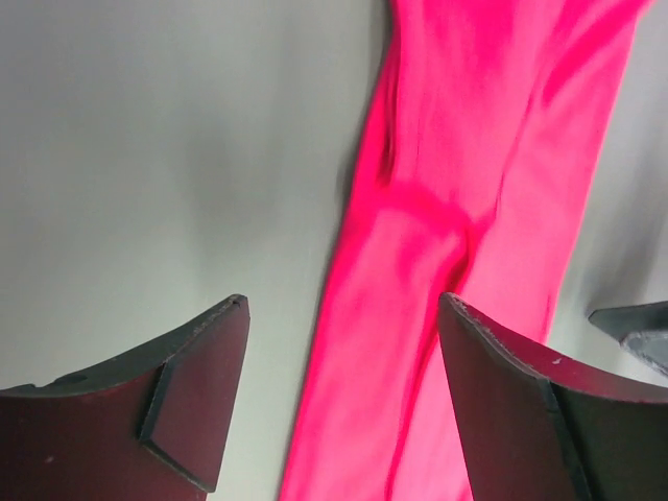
To center the gripper on the red cloth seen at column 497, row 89, go left or right?
right

Would a 33 cm advance of the TCP along its approach vector fall short of the red cloth? (yes/no)
no

